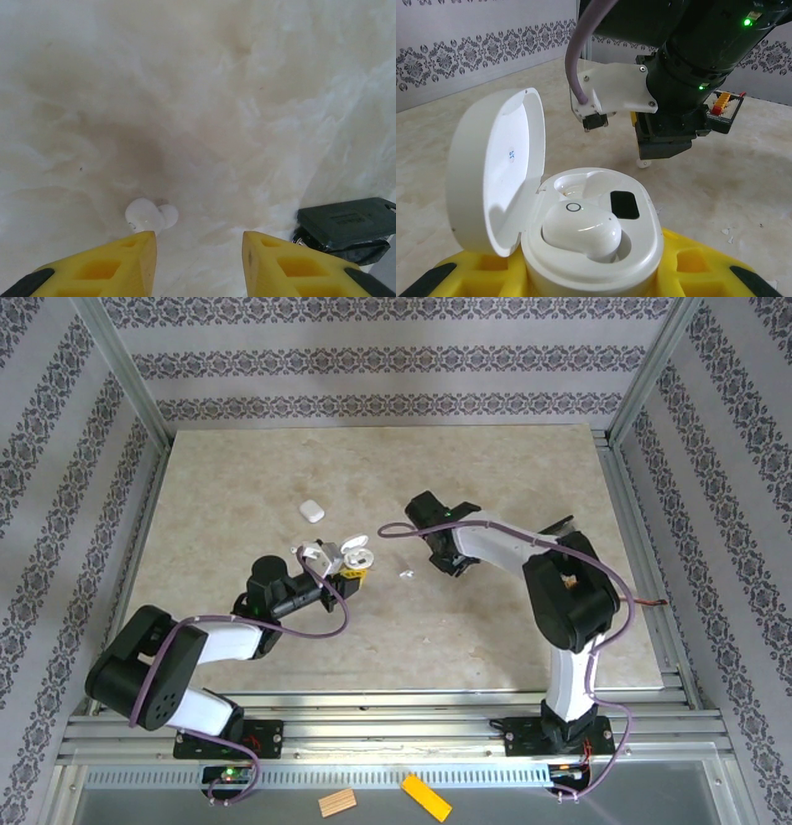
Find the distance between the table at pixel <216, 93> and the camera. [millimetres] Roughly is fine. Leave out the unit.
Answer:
124
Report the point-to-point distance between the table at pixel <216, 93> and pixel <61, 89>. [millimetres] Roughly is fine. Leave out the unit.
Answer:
70
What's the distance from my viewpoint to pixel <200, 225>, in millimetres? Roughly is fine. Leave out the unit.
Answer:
149
